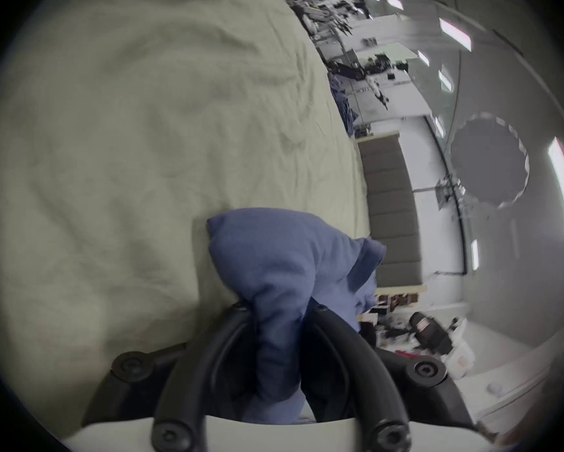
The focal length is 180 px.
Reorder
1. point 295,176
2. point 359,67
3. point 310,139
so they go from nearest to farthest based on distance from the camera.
point 295,176 < point 310,139 < point 359,67

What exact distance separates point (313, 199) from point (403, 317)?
6.09 metres

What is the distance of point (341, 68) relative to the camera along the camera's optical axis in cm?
182.1

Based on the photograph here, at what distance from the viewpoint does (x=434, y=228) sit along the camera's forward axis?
5075 millimetres

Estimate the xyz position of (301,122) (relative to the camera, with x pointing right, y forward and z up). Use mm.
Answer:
(23, 190, 121)

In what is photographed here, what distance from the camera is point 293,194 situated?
0.15m

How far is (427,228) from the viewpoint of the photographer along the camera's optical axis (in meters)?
5.21

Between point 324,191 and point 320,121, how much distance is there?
5.36 inches

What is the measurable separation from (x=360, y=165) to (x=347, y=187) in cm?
75.4

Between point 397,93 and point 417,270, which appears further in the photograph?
point 397,93

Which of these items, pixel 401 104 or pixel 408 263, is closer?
pixel 408 263

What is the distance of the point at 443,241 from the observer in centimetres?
480.8

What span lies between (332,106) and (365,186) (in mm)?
794

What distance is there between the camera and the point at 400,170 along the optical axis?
42.73 inches

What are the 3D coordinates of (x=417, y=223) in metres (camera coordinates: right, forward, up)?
(0.870, 0.970, 0.011)

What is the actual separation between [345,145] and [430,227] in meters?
6.89

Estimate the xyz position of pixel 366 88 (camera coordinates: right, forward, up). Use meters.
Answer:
(1.638, 2.599, 2.636)

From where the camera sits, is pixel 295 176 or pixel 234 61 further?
pixel 295 176

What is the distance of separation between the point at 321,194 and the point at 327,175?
56 mm

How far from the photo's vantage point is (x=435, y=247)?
4.91 m

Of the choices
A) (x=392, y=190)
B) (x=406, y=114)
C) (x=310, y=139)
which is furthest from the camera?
(x=406, y=114)

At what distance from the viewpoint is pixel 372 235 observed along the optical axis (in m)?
1.11

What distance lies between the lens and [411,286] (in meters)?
0.91
